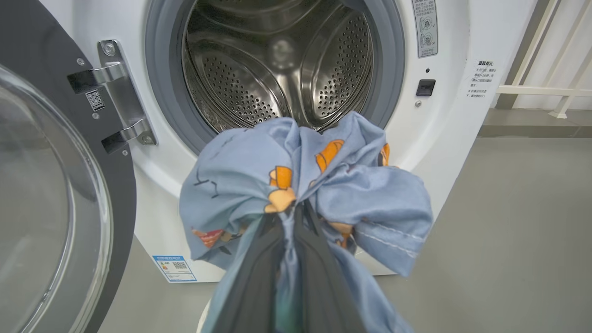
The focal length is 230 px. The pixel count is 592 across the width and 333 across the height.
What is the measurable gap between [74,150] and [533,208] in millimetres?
1147

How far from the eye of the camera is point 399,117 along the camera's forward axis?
32.9cm

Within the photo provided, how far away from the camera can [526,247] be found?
612 millimetres

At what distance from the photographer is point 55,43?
0.20 meters

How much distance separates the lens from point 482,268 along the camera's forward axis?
0.56 m

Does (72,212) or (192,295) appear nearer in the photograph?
(72,212)

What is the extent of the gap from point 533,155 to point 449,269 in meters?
0.89

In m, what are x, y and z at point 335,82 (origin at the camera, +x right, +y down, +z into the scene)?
(0.111, -0.226, 0.640)

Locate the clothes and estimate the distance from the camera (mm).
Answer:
[300, 185], 101 mm

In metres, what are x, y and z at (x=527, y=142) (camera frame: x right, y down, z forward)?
(1.159, -0.103, 1.100)

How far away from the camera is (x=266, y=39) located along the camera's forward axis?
56.9 centimetres

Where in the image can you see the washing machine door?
(46,208)

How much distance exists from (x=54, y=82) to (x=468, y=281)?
31.83 inches

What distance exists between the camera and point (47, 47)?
18.9 cm

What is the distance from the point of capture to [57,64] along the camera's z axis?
0.20 m

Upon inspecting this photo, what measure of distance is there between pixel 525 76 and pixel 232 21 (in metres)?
1.58

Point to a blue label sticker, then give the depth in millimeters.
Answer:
[175,268], 491 millimeters

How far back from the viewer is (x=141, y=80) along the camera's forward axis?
0.28m

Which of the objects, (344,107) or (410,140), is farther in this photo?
(344,107)

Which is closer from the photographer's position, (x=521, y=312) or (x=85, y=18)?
(x=85, y=18)
